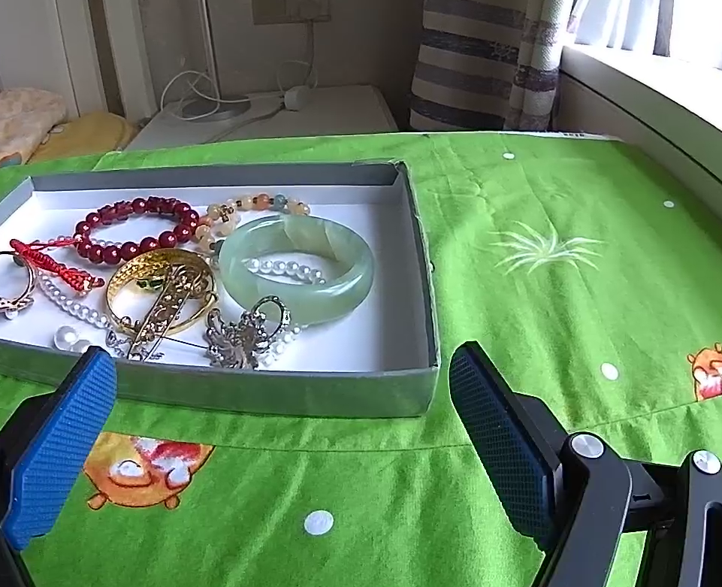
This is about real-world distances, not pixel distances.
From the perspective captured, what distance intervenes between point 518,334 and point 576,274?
6.7 cm

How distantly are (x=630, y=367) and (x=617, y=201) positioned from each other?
0.569 feet

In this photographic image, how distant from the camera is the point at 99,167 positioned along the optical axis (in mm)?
362

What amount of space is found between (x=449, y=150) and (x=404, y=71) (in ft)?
2.387

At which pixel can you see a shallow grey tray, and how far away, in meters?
(282,394), 0.174 meters

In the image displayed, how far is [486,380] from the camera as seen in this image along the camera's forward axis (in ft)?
0.328

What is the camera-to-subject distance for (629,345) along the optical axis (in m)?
0.210

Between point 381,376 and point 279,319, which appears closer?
point 381,376

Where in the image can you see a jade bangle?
(297, 268)

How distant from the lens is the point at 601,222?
297 mm

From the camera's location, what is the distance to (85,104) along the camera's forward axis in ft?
2.985

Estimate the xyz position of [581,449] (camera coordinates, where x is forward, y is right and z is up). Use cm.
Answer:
(7.6, 4.2, -3.0)

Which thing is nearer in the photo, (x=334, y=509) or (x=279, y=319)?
(x=334, y=509)

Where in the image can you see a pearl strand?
[72,304]

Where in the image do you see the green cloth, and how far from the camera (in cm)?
(583, 297), 23.9 cm

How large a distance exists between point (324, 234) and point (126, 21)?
0.911 metres

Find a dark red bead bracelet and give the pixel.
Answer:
[141,231]

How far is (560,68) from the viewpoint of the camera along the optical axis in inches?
20.53

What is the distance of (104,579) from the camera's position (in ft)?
0.404

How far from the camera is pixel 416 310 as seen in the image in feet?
0.720

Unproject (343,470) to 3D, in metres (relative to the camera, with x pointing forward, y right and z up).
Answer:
(0.167, -0.005, -0.067)

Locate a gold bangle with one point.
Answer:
(116, 288)

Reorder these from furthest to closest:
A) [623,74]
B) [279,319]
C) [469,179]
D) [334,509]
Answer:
[623,74], [469,179], [279,319], [334,509]
